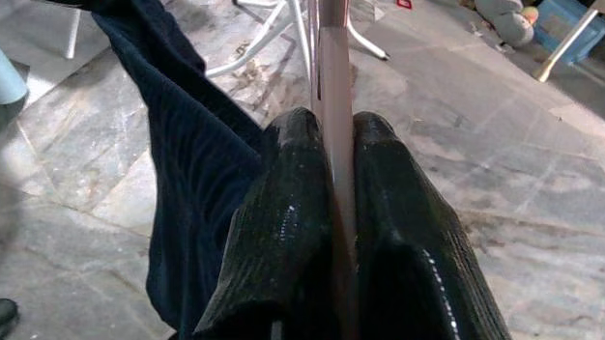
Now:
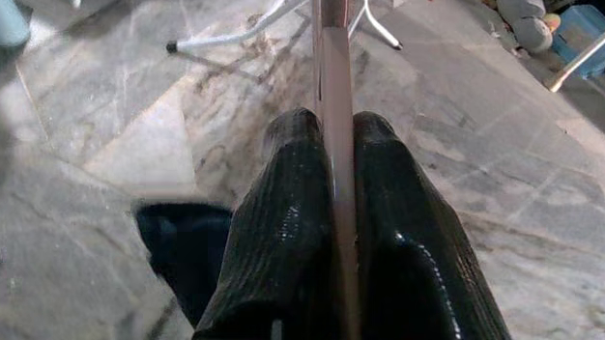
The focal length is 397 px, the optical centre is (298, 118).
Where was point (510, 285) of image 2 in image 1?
[526, 277]
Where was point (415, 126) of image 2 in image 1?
[411, 131]
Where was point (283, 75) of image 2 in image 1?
[276, 99]
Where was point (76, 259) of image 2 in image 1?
[95, 304]
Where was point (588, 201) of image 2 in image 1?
[592, 184]
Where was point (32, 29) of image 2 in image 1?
[30, 85]
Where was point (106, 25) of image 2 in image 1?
[101, 72]
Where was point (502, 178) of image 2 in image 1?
[503, 172]
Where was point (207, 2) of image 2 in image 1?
[195, 38]
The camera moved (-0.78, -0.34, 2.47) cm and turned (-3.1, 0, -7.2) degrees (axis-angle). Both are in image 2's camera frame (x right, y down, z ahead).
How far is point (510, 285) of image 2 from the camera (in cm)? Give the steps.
Same point in image 1: (526, 277)
Lens distortion: small
With the camera's turn undone = (526, 277) rotated by (3.1, 0, 7.2) degrees = (501, 279)
Parallax in x = 501 − 510 = -9 px, too small to triangulate
Depth ≈ 106.7 cm
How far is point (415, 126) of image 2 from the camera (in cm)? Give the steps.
Same point in image 1: (411, 131)
Lens distortion: small
With the camera's turn undone = (411, 131) rotated by (3.1, 0, 7.2) degrees = (410, 124)
Parallax in x = 410 − 415 = -5 px, too small to triangulate
Depth ≈ 127.7 cm
